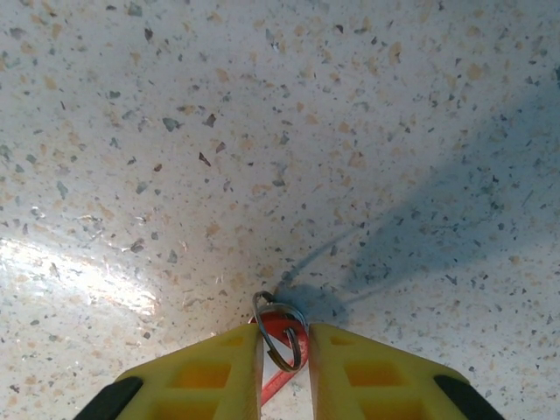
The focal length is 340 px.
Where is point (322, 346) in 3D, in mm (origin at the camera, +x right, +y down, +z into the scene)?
(9, 30, 76)

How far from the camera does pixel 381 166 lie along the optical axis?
0.320 ft

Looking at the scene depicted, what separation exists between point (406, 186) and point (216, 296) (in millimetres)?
64

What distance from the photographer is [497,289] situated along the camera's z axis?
0.374 ft

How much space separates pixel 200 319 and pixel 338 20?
0.297 ft

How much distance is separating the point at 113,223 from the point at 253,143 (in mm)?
43

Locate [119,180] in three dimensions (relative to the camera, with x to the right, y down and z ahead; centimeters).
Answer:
(-4.2, -0.9, 8.8)

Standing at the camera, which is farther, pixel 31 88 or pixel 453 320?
pixel 453 320

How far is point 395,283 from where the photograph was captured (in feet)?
0.353

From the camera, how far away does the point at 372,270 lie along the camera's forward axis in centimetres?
10.5

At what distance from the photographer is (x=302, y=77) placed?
0.088m

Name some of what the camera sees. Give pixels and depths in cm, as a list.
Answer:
- keys (281,325): 10.1 cm

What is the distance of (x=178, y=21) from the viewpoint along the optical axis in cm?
8.1

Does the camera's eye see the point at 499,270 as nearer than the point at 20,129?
No

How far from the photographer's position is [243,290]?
101mm

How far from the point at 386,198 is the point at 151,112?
6.8 centimetres

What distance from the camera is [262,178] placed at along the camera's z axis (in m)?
0.094
